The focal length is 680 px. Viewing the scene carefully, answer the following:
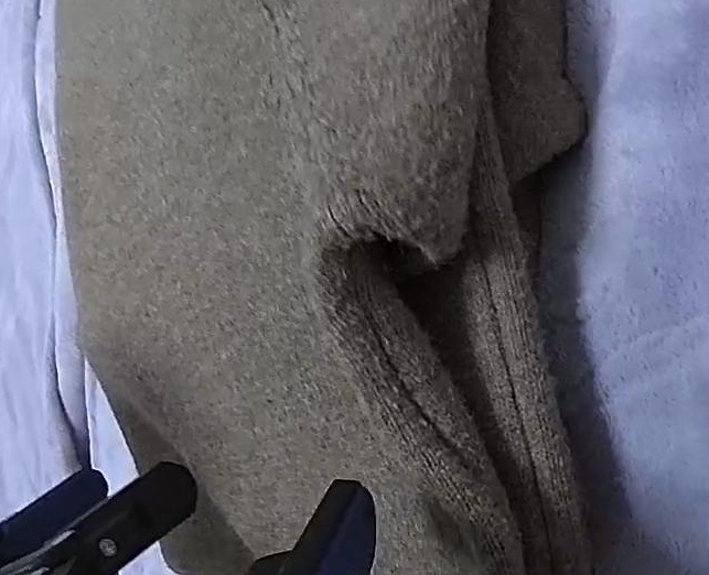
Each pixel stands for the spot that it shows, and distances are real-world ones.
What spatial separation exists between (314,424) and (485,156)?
0.07 metres

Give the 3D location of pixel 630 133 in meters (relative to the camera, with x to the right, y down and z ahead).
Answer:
(0.045, -0.027, 0.106)

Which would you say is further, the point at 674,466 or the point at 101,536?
the point at 101,536

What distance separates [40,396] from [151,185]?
332 mm

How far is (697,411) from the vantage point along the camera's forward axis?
0.10 metres

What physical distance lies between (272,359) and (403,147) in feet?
0.23

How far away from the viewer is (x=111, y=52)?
0.24 metres

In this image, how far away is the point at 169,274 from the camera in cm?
20.3

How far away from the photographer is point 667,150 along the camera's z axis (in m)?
0.10

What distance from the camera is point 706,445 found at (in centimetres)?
9.8

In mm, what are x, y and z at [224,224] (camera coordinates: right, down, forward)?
(-35, -17, 179)

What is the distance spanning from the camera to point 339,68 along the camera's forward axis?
0.13 meters

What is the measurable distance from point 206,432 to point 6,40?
19.82 inches

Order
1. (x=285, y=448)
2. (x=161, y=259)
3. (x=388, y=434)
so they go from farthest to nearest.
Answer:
(x=161, y=259)
(x=285, y=448)
(x=388, y=434)

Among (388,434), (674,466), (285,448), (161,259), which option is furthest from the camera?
(161,259)

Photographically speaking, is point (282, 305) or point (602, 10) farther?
point (282, 305)

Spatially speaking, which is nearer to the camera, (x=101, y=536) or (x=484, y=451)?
(x=484, y=451)

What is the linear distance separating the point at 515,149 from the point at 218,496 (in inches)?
5.55

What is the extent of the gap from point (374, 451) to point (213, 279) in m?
0.07

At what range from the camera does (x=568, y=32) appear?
0.378 ft

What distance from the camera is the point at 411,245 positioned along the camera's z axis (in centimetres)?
12.5

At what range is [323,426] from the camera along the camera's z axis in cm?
15.2

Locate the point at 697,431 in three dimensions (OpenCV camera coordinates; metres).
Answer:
(0.055, 0.024, 0.099)
